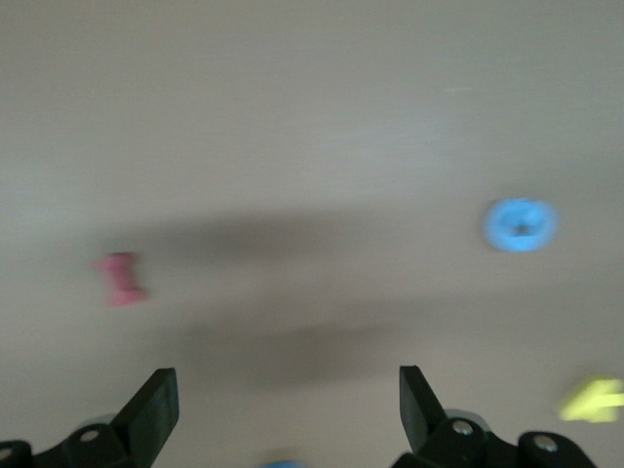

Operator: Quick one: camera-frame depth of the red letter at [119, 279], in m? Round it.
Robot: 0.23
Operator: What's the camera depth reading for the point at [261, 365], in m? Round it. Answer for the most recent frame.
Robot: 0.24
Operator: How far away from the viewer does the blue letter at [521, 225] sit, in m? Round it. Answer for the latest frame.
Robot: 0.22
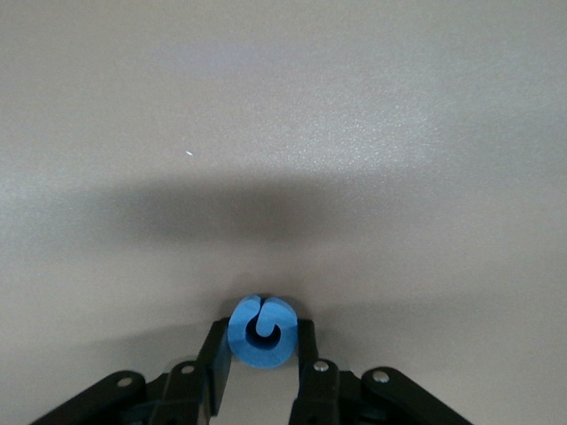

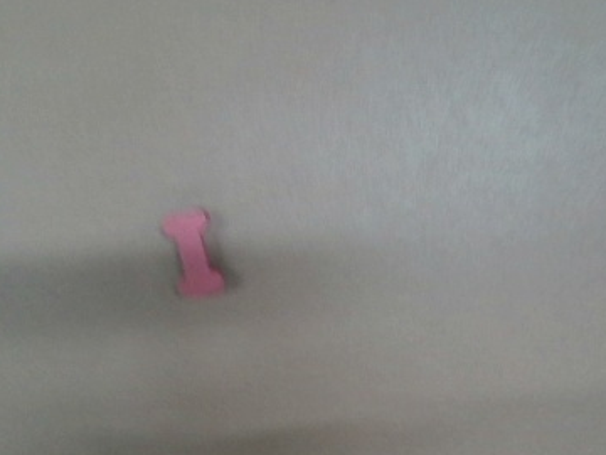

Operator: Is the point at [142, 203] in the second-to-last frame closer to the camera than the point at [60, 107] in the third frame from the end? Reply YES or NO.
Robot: YES
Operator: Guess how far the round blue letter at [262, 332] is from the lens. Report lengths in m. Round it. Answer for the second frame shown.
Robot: 0.14
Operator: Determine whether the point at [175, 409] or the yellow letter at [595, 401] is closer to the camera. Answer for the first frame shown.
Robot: point at [175, 409]
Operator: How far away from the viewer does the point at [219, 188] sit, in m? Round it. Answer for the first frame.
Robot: 0.23
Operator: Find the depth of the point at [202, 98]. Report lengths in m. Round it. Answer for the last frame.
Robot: 0.25
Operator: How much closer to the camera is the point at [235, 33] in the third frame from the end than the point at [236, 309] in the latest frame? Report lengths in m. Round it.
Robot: 0.04
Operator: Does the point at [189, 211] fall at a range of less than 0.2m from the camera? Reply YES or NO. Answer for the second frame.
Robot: YES
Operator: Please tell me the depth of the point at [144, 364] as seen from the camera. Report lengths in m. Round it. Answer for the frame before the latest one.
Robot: 0.16
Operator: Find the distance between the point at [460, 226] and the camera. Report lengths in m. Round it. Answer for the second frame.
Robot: 0.15
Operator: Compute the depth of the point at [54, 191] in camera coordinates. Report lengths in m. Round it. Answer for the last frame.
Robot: 0.26
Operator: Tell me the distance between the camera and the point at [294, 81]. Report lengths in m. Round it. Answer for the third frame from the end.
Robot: 0.22
